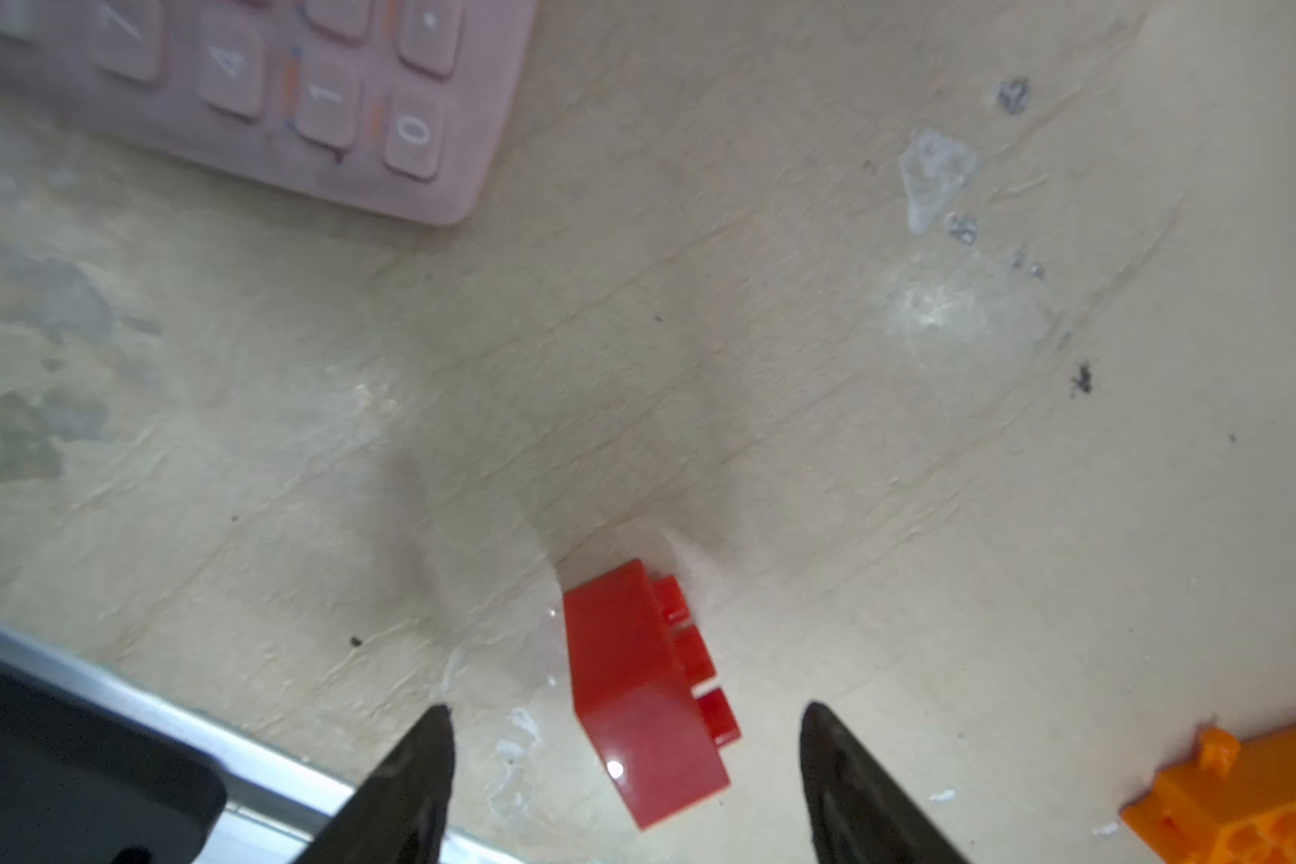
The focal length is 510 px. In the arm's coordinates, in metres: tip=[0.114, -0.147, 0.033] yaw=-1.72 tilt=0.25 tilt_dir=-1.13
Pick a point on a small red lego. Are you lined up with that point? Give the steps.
Small red lego: at (643, 698)
Spot straight below the gripper: (620, 729)
Offset right in the image ≈ 0.003 m
Offset up in the image ≈ 0.011 m
Image right, in the arm's axes = (cos(yaw), sin(yaw)) = (cos(-1.72), sin(-1.72)) = (-0.149, -0.989)
Image up, in the arm's axes = (-sin(yaw), cos(yaw)) = (0.989, -0.149)
Move = offset right * image right + offset up * image up = 0.003 * (-0.149, -0.989) + 0.011 * (0.989, -0.149) = (0.010, -0.005) m
Target = tip + move = (0.114, -0.147) + (0.010, -0.005) = (0.124, -0.152) m
Distance to move = sqrt(0.010^2 + (-0.005)^2) = 0.011 m
Lined up (within 0.02 m)? 0.011 < 0.02, so yes
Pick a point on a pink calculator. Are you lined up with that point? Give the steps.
Pink calculator: at (282, 93)
Spot straight below the gripper: (620, 729)
Offset right in the image ≈ -0.043 m
Offset up in the image ≈ 0.097 m
Image right, in the arm's axes = (cos(yaw), sin(yaw)) = (cos(-1.72), sin(-1.72)) = (-0.149, -0.989)
Image up, in the arm's axes = (-sin(yaw), cos(yaw)) = (0.989, -0.149)
Move = offset right * image right + offset up * image up = -0.043 * (-0.149, -0.989) + 0.097 * (0.989, -0.149) = (0.102, 0.028) m
Target = tip + move = (0.114, -0.147) + (0.102, 0.028) = (0.216, -0.119) m
Distance to move = sqrt(0.102^2 + 0.028^2) = 0.106 m
Lined up (within 0.02 m)? 0.106 >= 0.02, so no
